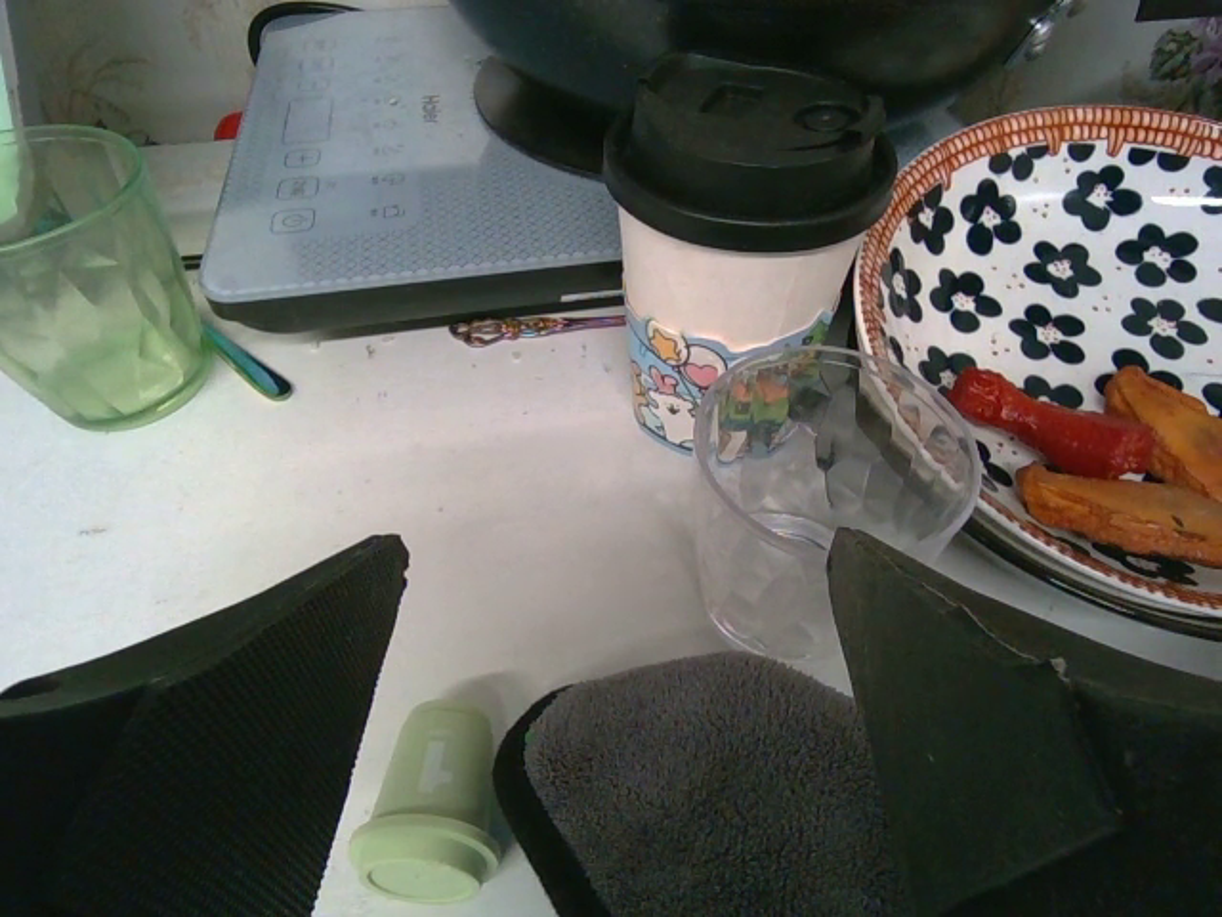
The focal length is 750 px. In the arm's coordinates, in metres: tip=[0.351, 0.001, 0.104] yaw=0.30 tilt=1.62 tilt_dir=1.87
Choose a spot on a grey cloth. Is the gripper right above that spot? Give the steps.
Grey cloth: at (707, 784)
Where the gripper would land: (597, 690)
Error right in the image ≈ 0.025 m
Error up in the image ≈ -0.030 m
Image right, in the arm's axes = (cos(yaw), sin(yaw)) = (cos(0.30), sin(0.30)) = (0.955, 0.296)
Image up, in the arm's axes = (-sin(yaw), cos(yaw)) = (-0.296, 0.955)
Move = error right × image right + error up × image up = 0.025 × (0.955, 0.296) + (-0.030) × (-0.296, 0.955) = (0.033, -0.021) m
New position = tip + move = (0.351, 0.001) + (0.033, -0.021) = (0.384, -0.020) m
Distance to move = √(0.033² + (-0.021)²) = 0.039 m
Lined up (within 0.02 m)? 0.039 ≥ 0.02, so no
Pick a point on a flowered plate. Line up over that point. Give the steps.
Flowered plate: at (1045, 247)
Where the gripper would land: (597, 690)
Error right in the image ≈ 0.175 m
Error up in the image ≈ 0.175 m
Image right, in the arm's axes = (cos(yaw), sin(yaw)) = (cos(0.30), sin(0.30)) = (0.955, 0.296)
Image up, in the arm's axes = (-sin(yaw), cos(yaw)) = (-0.296, 0.955)
Move = error right × image right + error up × image up = 0.175 × (0.955, 0.296) + 0.175 × (-0.296, 0.955) = (0.115, 0.219) m
New position = tip + move = (0.351, 0.001) + (0.115, 0.219) = (0.466, 0.220) m
Distance to move = √(0.115² + 0.219²) = 0.247 m
Lined up before the move (within 0.02 m)? 0.247 ≥ 0.02, so no
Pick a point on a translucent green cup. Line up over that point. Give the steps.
Translucent green cup: at (100, 319)
Where the gripper would land: (597, 690)
Error right in the image ≈ -0.172 m
Error up in the image ≈ 0.120 m
Image right, in the arm's axes = (cos(yaw), sin(yaw)) = (cos(0.30), sin(0.30)) = (0.955, 0.296)
Image up, in the arm's axes = (-sin(yaw), cos(yaw)) = (-0.296, 0.955)
Move = error right × image right + error up × image up = -0.172 × (0.955, 0.296) + 0.120 × (-0.296, 0.955) = (-0.200, 0.064) m
New position = tip + move = (0.351, 0.001) + (-0.200, 0.064) = (0.151, 0.065) m
Distance to move = √((-0.200)² + 0.064²) = 0.210 m
Lined up before the move (within 0.02 m)? 0.210 ≥ 0.02, so no
